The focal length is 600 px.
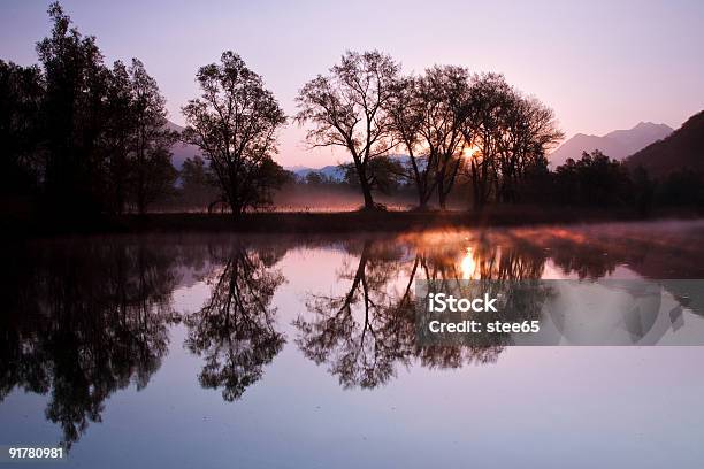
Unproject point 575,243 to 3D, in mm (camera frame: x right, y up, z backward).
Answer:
(12427, -479, -33062)

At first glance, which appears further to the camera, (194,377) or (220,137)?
(220,137)

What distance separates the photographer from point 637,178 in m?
77.1

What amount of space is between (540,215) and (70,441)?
58.8 metres

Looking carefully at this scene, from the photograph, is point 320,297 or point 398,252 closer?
point 320,297

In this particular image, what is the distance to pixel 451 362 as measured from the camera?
31.9 feet

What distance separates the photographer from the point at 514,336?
37.4 feet

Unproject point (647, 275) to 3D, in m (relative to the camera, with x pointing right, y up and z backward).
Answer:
(9.43, -1.30, -19.02)

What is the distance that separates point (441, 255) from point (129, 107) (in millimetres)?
26766

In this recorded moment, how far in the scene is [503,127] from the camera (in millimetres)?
64625

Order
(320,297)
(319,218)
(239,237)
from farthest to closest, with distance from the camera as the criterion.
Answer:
1. (319,218)
2. (239,237)
3. (320,297)

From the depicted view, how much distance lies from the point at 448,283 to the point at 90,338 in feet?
33.2

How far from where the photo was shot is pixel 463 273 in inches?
787

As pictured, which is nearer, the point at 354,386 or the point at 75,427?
the point at 75,427

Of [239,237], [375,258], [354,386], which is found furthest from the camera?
[239,237]

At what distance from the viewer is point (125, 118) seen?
4122cm

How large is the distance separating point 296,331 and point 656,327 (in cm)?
729

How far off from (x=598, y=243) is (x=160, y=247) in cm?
2357

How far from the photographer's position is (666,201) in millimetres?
75062

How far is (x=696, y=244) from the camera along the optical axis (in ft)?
99.8

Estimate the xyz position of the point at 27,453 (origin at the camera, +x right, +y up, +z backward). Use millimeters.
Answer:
(-3516, -2371, -6441)

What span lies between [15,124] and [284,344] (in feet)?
132

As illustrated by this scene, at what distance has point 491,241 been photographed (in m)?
35.0
